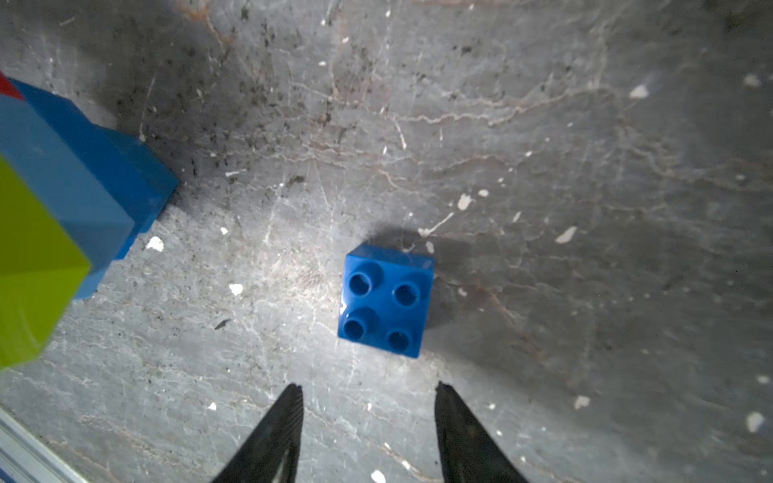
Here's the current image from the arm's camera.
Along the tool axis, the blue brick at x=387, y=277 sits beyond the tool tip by 1.7cm.
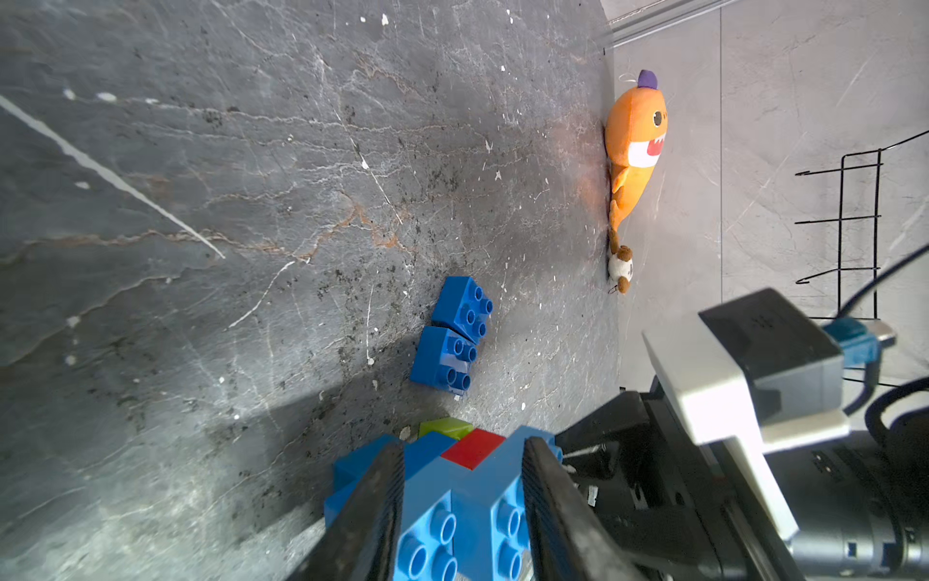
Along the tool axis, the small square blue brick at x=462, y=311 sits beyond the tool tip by 10.5cm.
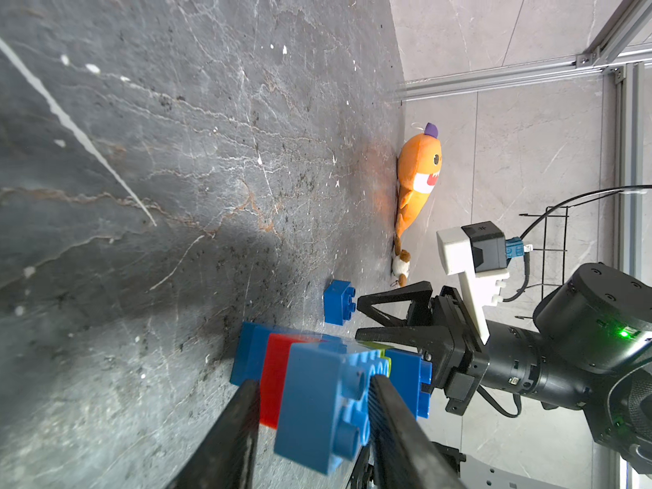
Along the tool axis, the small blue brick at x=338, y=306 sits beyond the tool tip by 15.3cm.
